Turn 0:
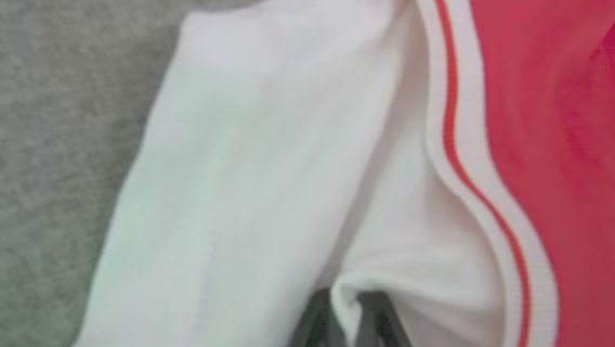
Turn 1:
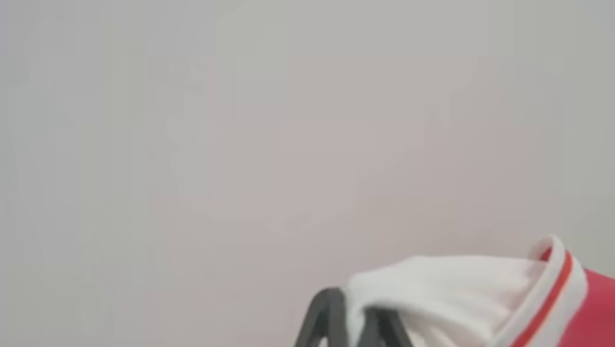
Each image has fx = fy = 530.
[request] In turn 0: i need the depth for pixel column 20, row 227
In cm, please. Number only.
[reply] 10
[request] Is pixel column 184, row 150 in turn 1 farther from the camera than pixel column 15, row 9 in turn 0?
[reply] Yes
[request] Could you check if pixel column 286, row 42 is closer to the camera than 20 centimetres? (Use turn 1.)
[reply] No
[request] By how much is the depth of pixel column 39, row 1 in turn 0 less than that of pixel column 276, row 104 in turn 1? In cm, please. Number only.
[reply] 20
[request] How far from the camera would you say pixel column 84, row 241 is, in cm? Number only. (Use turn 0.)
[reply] 11
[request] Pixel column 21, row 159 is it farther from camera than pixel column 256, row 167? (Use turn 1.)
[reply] No
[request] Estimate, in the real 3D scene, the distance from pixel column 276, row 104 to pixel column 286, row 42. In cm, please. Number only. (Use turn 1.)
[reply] 4
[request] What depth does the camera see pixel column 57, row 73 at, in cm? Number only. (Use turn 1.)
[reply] 28
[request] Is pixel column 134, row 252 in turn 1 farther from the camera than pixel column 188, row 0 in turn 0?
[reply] Yes
